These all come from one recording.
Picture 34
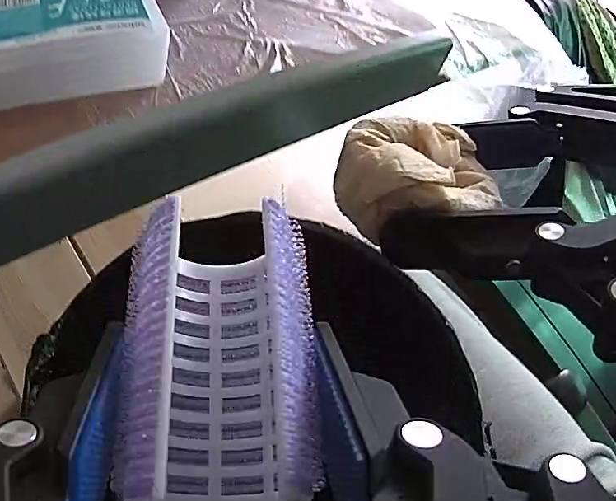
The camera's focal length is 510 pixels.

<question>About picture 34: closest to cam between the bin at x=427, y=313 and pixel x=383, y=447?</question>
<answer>That's pixel x=383, y=447.</answer>
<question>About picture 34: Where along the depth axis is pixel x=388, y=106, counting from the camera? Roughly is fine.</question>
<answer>Depth: 9 inches.</answer>
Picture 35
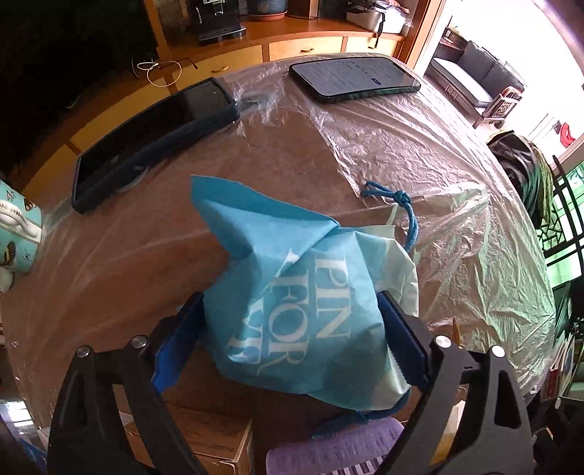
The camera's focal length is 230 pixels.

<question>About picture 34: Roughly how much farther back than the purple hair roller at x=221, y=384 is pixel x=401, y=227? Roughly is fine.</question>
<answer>2 inches farther.</answer>
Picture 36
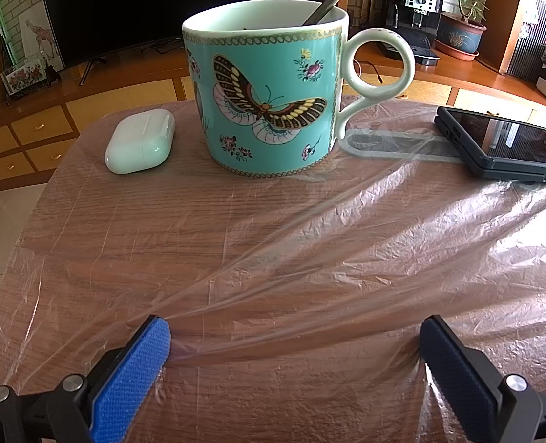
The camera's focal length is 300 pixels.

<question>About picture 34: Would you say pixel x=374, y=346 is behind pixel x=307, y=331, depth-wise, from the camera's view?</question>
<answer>Yes</answer>
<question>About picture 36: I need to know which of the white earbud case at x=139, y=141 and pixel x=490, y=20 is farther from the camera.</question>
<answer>Pixel x=490, y=20 sits farther back.</answer>
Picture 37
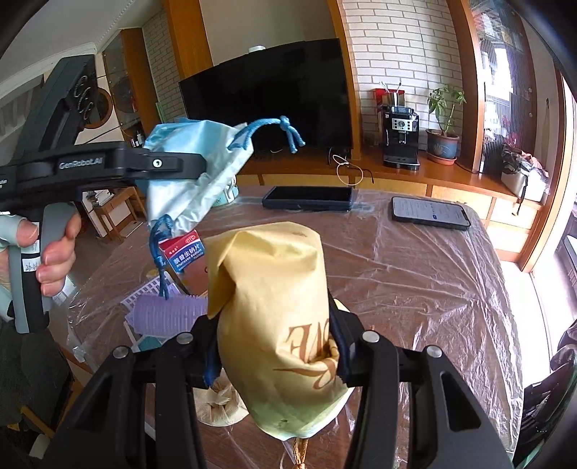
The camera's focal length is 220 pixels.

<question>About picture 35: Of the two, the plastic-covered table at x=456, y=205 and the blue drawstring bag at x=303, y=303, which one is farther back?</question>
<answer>The plastic-covered table is deeper.</answer>
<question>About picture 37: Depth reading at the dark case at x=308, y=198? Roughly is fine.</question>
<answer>The camera is 15 inches from the dark case at x=308, y=198.</answer>
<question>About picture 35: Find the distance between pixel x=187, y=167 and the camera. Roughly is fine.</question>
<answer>5 inches, roughly.</answer>
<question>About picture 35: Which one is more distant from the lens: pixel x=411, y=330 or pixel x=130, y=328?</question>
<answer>That's pixel x=130, y=328.</answer>
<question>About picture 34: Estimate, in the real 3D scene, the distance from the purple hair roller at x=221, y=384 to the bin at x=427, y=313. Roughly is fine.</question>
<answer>Roughly 8 inches.</answer>
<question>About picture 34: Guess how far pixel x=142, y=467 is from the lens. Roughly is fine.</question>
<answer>Pixel x=142, y=467 sits about 3 inches away.</answer>
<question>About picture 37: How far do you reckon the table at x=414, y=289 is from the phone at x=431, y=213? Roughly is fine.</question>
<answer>Just about 6 inches.</answer>
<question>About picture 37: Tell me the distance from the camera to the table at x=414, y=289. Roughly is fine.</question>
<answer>Close to 8 inches.</answer>
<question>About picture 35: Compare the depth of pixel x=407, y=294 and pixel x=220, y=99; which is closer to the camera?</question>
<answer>Pretty sure it's pixel x=407, y=294.</answer>
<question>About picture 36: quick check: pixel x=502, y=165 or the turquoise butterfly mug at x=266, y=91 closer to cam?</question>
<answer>The turquoise butterfly mug at x=266, y=91, by the look of it.</answer>
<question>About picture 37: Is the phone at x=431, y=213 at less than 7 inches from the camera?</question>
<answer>No</answer>
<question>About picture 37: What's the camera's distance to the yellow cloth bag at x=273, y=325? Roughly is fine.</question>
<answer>3 inches from the camera.</answer>
